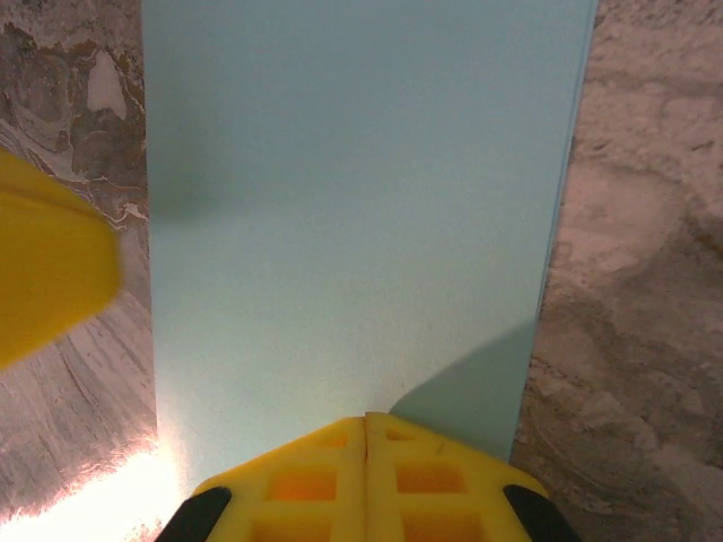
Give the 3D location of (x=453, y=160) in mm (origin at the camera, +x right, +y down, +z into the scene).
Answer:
(15, -19, 75)

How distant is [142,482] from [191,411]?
0.162 feet

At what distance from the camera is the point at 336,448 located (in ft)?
0.250

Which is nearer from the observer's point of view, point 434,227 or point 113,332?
point 434,227

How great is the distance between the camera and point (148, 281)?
0.436 ft

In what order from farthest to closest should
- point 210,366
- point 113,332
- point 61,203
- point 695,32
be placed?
point 113,332
point 210,366
point 61,203
point 695,32

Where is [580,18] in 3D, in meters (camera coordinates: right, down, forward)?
(0.031, -0.036, 0.062)

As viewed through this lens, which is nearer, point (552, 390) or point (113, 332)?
point (552, 390)

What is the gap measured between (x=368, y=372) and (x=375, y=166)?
4.2 cm

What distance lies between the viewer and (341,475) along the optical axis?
2.66 inches

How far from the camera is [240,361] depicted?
0.378 feet

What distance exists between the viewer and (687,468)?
0.064 meters

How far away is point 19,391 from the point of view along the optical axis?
8.25 inches

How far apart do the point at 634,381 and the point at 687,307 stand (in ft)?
0.043

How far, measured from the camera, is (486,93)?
0.232 feet

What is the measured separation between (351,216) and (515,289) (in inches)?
1.36

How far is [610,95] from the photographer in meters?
0.061

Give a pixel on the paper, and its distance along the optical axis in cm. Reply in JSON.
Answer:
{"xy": [362, 203], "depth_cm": 8.7}
